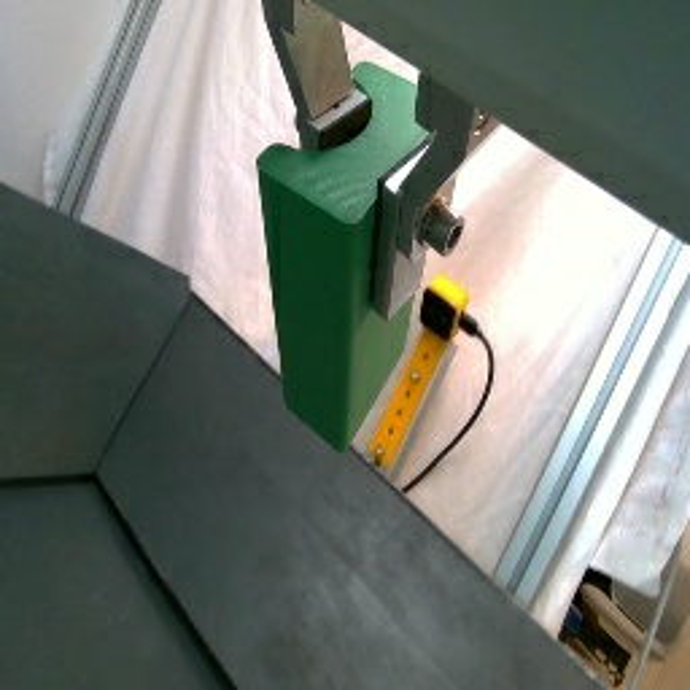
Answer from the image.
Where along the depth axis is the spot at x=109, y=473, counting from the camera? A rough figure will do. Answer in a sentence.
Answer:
The depth is 43 cm.
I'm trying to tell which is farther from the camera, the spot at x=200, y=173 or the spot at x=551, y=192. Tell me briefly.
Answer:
Probably the spot at x=200, y=173.
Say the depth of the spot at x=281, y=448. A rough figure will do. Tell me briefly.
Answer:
Looks like 46 cm.
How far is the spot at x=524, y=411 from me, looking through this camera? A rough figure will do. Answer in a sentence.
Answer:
The depth is 49 cm.
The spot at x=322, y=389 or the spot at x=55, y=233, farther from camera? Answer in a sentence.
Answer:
The spot at x=55, y=233 is the more distant one.
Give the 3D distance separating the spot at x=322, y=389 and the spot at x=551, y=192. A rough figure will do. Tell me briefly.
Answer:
Estimated: 47 cm.
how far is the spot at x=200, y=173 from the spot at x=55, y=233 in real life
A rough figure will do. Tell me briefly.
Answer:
Close to 34 cm.
